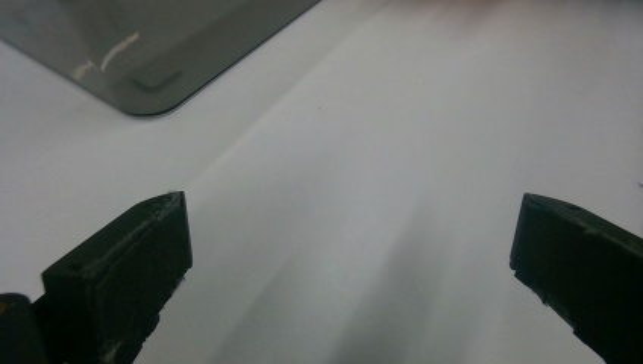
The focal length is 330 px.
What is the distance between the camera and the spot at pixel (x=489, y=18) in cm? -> Looks like 26.8 centimeters.
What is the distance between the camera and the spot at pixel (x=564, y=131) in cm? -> Looks like 20.0 centimeters.
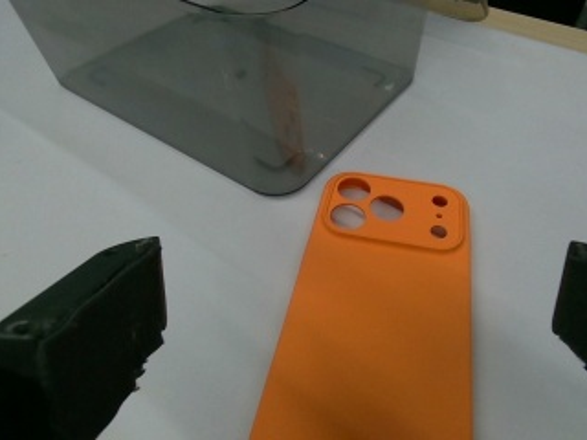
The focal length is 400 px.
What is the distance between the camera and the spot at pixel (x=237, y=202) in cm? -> Looks like 22.0 centimeters.
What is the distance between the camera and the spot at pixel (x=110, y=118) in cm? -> Looks like 27.7 centimeters.
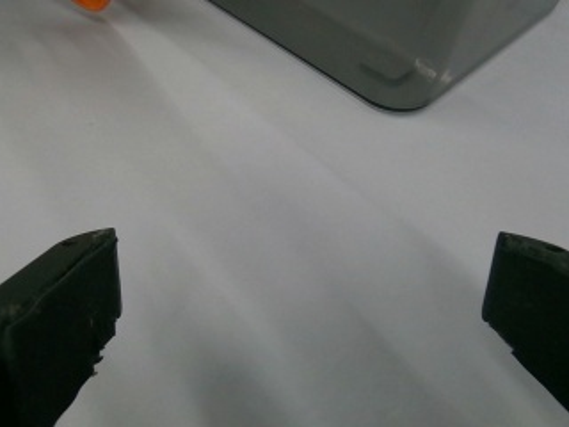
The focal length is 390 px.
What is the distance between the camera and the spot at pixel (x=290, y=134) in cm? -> Looks like 17.2 centimeters.
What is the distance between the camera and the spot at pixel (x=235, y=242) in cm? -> Looks like 14.1 centimeters.
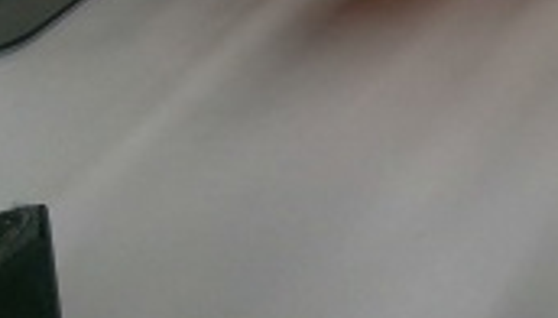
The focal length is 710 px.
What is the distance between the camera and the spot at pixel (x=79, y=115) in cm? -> Looks like 17.9 centimeters.
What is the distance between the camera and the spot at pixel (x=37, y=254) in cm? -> Looks like 8.4 centimeters.
